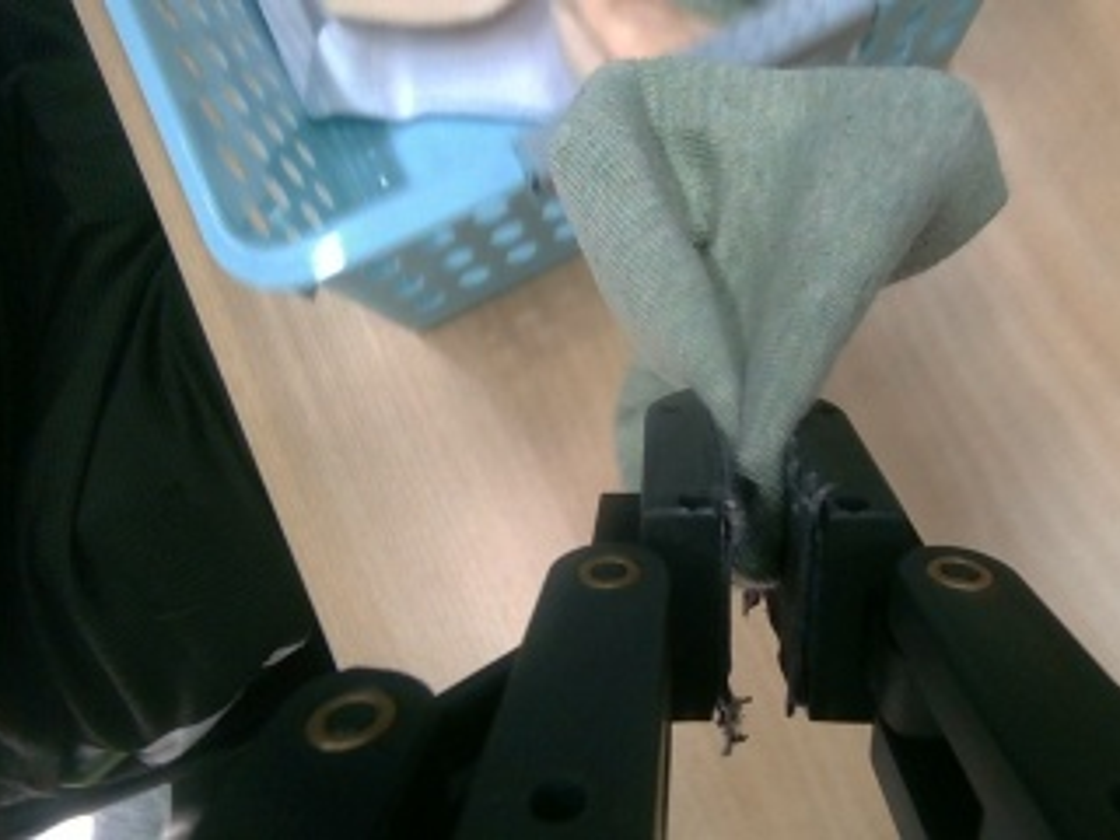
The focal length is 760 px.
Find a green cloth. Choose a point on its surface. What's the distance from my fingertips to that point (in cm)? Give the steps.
Where the fingertips would meet: pixel (724, 463), depth ≈ 11.2 cm
Green cloth: pixel (771, 187), depth ≈ 10.3 cm
Forward = object depth − fingertip depth = 10.3 − 11.2 = -0.9 cm
Right of the fingertips ≈ 0.6 cm
Down from the fingertips ≈ -3.8 cm
Total distance = √(forward² + right² + down²) = √((-0.9)² + 0.6² + (-3.8)²) = 4.0 cm
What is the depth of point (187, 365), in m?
0.28
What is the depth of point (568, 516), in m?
0.23
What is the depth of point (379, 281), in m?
0.19
